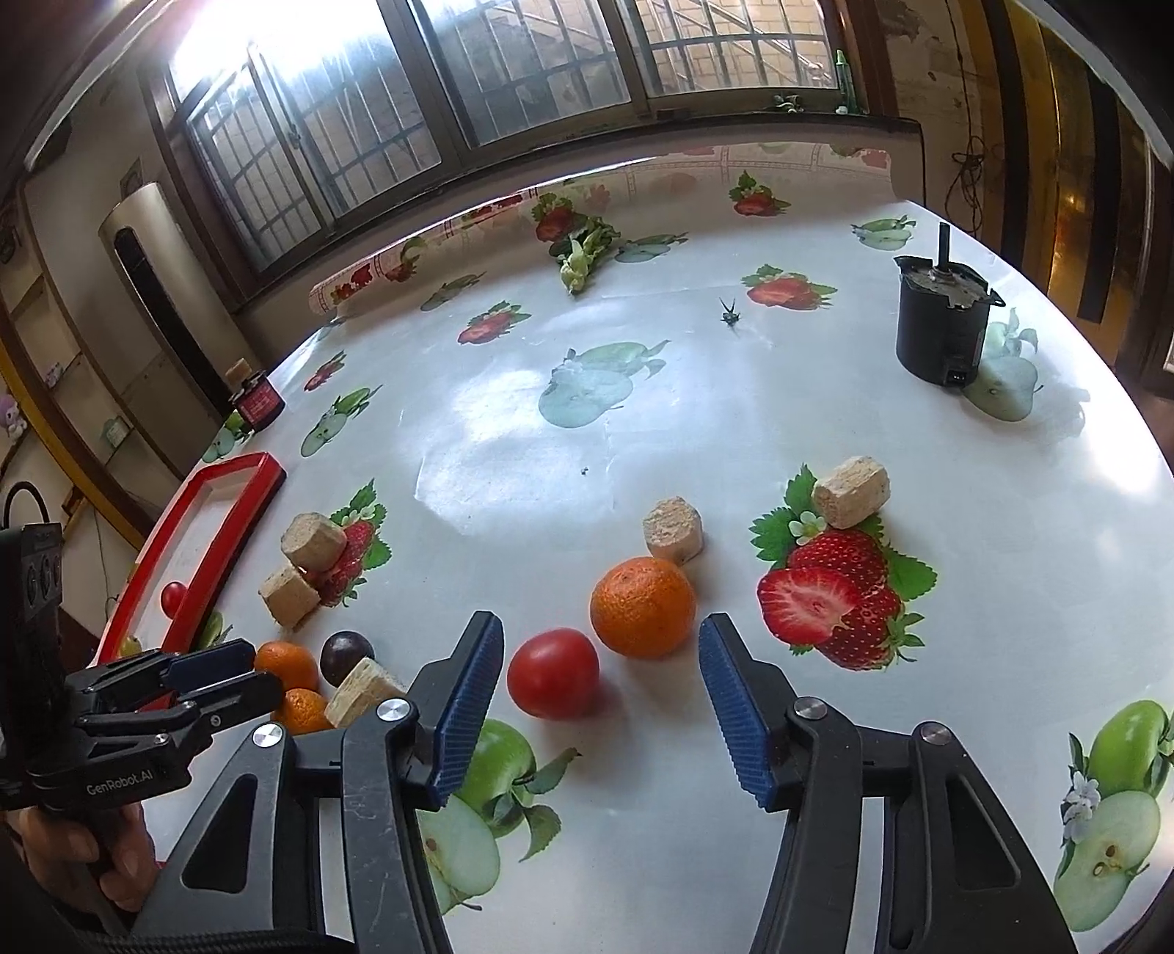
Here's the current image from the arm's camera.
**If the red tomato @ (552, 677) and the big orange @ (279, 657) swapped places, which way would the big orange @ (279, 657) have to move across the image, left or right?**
right

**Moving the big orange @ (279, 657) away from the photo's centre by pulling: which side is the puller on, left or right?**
left

